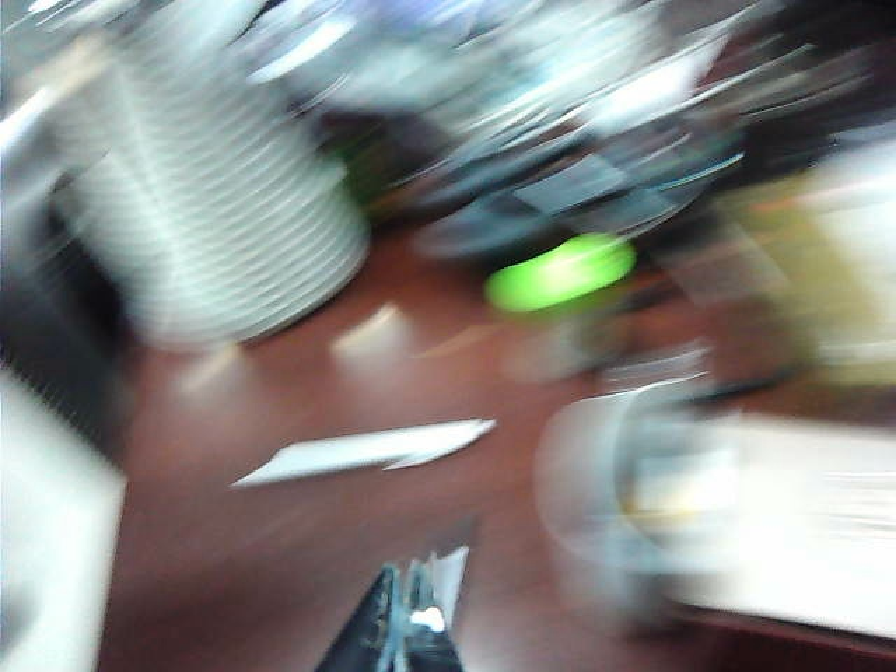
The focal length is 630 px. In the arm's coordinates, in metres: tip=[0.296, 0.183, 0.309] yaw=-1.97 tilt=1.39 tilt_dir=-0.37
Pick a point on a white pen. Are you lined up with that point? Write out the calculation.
White pen: at (366, 448)
Where the gripper would land if lowered straight down: below the image
Error right in the image ≈ -0.099 m
Error up in the image ≈ 0.225 m
Image right, in the arm's axes = (cos(yaw), sin(yaw)) = (cos(-1.97), sin(-1.97)) = (-0.389, -0.921)
Image up, in the arm's axes = (-sin(yaw), cos(yaw)) = (0.921, -0.389)
Move = error right * image right + error up * image up = -0.099 * (-0.389, -0.921) + 0.225 * (0.921, -0.389) = (0.246, 0.004) m
Goal = tip + move = (0.296, 0.183) + (0.246, 0.004) = (0.542, 0.187) m
Distance to move = sqrt(0.246^2 + 0.004^2) = 0.246 m
Lined up (within 0.02 m)? 0.246 >= 0.02, so no
